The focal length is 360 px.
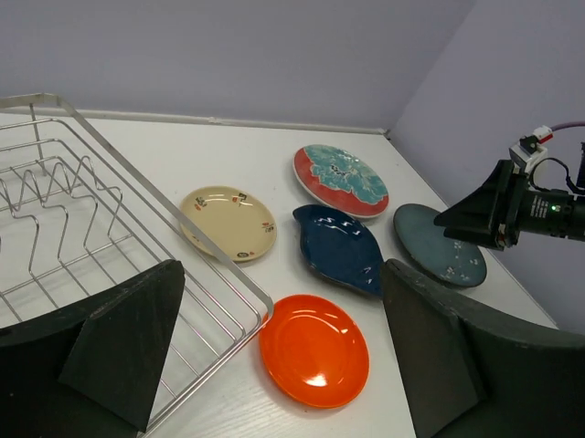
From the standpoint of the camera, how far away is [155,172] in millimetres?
571

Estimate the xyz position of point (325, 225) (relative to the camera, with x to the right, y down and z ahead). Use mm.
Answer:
(52, 3, 607)

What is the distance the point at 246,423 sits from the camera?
14.54 inches

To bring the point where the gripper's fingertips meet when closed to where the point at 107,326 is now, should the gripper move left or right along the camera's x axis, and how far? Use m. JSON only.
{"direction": "left", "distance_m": 0.041}

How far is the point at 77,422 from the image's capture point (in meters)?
0.077

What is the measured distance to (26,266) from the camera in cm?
39.3

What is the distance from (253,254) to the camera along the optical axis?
0.517 metres

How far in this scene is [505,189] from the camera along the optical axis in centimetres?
45.5

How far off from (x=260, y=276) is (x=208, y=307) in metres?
0.091

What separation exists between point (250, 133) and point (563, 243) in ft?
2.248

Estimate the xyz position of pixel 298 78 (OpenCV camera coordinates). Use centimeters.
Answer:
(0.7, -32.1, 78.2)

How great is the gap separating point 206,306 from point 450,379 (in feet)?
1.285

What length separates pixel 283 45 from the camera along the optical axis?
2.315 feet

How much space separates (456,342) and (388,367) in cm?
44.6

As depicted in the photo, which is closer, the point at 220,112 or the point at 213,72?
the point at 213,72

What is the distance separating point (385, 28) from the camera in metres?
0.781

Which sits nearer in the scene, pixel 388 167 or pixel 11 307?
pixel 11 307

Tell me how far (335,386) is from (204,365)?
0.159 metres

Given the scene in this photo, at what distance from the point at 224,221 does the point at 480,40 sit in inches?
29.26

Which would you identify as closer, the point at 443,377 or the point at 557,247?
the point at 443,377

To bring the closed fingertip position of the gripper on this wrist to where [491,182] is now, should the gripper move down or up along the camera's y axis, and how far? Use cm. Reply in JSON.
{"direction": "up", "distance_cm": 7.2}

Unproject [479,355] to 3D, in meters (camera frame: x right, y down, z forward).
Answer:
(0.037, 0.026, 0.071)

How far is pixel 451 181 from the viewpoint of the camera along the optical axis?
0.920 metres

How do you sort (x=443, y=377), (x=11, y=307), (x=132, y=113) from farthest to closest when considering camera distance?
(x=132, y=113) > (x=11, y=307) > (x=443, y=377)

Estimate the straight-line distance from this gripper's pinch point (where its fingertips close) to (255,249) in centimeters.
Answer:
38.4

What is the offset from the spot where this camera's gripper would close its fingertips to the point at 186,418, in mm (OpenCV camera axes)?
(-103, 177, 203)

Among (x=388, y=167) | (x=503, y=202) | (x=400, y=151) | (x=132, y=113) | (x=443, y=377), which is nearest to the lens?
(x=443, y=377)
